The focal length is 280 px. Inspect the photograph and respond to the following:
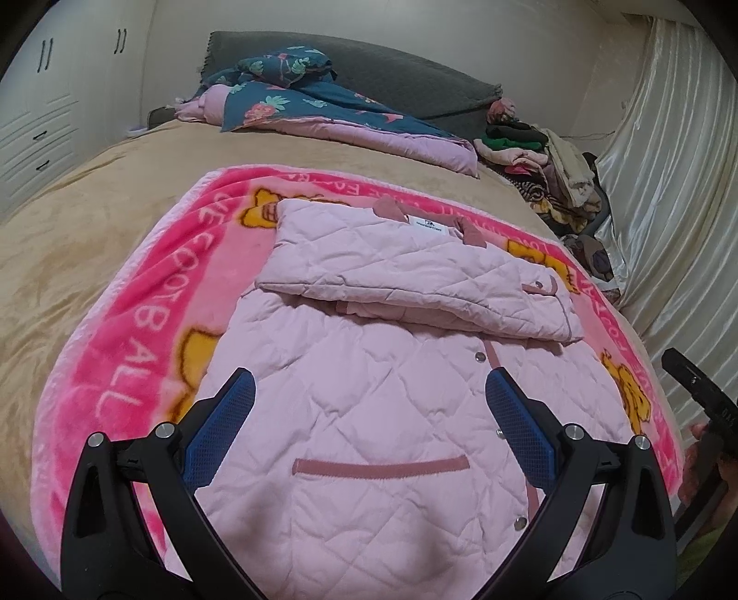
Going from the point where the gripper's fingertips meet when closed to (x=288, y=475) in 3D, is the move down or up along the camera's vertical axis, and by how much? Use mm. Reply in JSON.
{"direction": "down", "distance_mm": 95}

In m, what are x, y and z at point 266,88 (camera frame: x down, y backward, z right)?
(-0.955, -1.010, -0.474)

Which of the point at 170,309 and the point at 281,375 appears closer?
the point at 281,375

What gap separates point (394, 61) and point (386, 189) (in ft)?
5.03

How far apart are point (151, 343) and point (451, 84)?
7.169 ft

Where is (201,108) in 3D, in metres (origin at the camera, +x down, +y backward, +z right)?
(-0.937, -1.026, -0.844)

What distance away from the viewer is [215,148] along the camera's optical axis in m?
0.78

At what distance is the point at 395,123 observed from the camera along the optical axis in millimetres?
1153

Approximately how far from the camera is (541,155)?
1.41 metres

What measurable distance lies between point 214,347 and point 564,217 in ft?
6.69

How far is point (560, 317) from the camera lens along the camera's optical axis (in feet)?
1.11

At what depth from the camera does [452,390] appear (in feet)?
0.85

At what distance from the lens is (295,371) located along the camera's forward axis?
23.6 centimetres

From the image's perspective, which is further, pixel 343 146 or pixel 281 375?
pixel 343 146

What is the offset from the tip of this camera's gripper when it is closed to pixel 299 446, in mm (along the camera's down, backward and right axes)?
(80, -57, -52)

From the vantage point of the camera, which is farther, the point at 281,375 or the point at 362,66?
the point at 362,66

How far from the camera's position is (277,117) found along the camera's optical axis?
38.63 inches

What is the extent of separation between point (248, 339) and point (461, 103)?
2.08m

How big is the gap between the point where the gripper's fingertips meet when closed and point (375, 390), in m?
0.12

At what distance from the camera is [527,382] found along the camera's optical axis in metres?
0.29

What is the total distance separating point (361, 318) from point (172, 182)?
59.8 centimetres

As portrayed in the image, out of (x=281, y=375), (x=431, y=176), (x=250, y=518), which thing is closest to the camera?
(x=250, y=518)

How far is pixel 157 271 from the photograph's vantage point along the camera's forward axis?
29.4 cm

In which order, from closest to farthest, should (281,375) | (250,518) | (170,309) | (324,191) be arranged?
(250,518)
(281,375)
(170,309)
(324,191)

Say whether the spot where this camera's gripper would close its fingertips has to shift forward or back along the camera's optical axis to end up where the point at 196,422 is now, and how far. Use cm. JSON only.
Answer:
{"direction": "back", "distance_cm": 6.0}

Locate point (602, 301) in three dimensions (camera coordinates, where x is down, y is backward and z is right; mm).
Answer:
(20, -586, 645)

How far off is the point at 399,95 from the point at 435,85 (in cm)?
28.4
